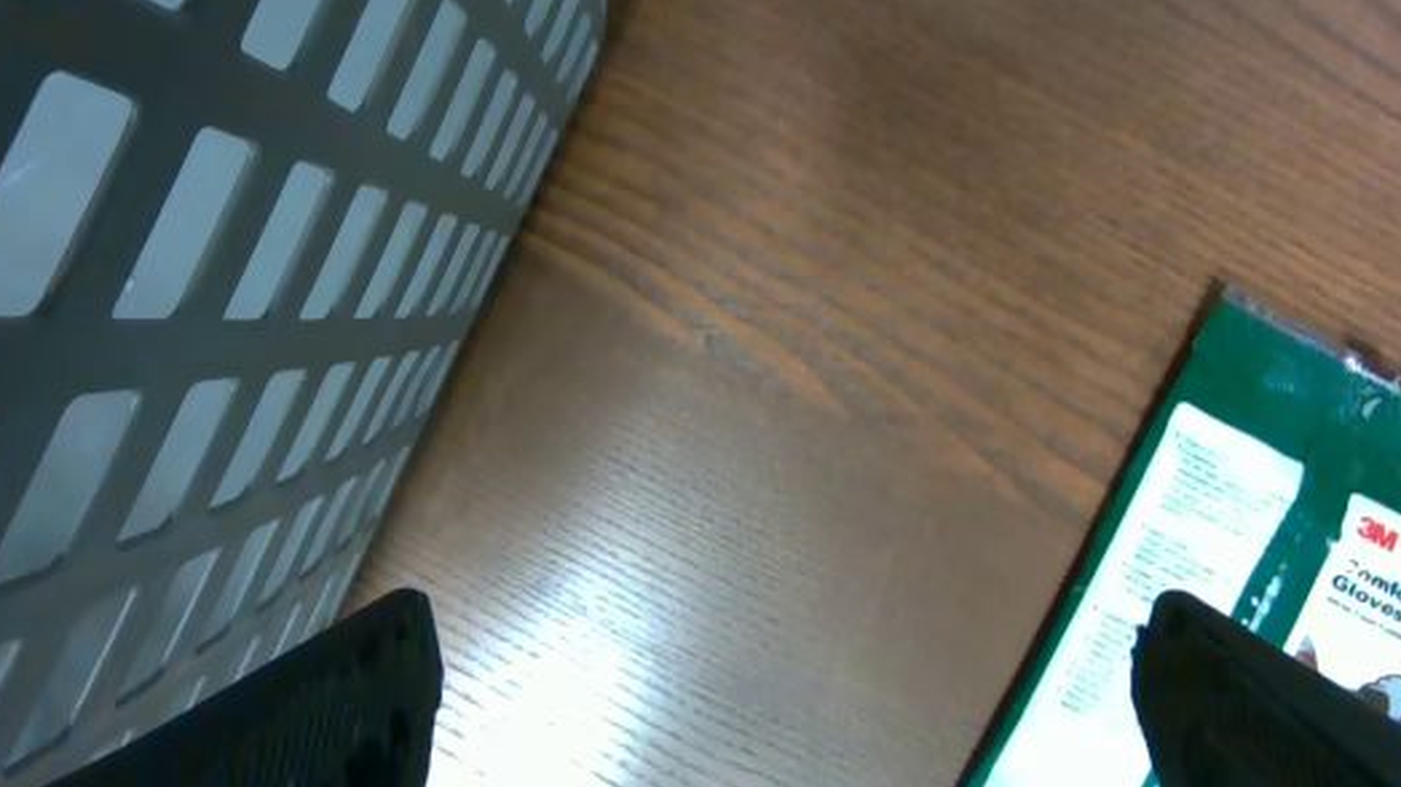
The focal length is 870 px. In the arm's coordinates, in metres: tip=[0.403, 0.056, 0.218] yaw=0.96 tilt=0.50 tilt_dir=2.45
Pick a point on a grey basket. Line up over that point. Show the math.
Grey basket: at (263, 36)
Where the gripper would land: (758, 447)
Offset right in the picture ~ -0.065 m
Offset up in the picture ~ 0.070 m
Picture right, in the arm's axes = (cos(yaw), sin(yaw)) = (cos(0.96), sin(0.96)) = (0.574, 0.819)
Picture up, in the arm's axes = (-sin(yaw), cos(yaw)) = (-0.819, 0.574)
Move = offset right * picture right + offset up * picture up = -0.065 * (0.574, 0.819) + 0.070 * (-0.819, 0.574) = (-0.095, -0.013) m
New position = tip + move = (0.403, 0.056) + (-0.095, -0.013) = (0.308, 0.043) m
Distance to move = sqrt((-0.095)**2 + (-0.013)**2) = 0.096 m
Already lined up (within 0.02 m)? 0.096 >= 0.02, so no
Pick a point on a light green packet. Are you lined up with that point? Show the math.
Light green packet: at (1324, 504)
Where the gripper would land: (758, 447)
Offset right in the picture ~ 0.206 m
Offset up in the picture ~ -0.018 m
Picture right, in the arm's axes = (cos(yaw), sin(yaw)) = (cos(0.96), sin(0.96)) = (0.574, 0.819)
Picture up, in the arm's axes = (-sin(yaw), cos(yaw)) = (-0.819, 0.574)
Move = offset right * picture right + offset up * picture up = 0.206 * (0.574, 0.819) + (-0.018) * (-0.819, 0.574) = (0.133, 0.158) m
New position = tip + move = (0.403, 0.056) + (0.133, 0.158) = (0.536, 0.214) m
Distance to move = sqrt(0.133**2 + 0.158**2) = 0.207 m
Lined up (within 0.02 m)? 0.207 >= 0.02, so no
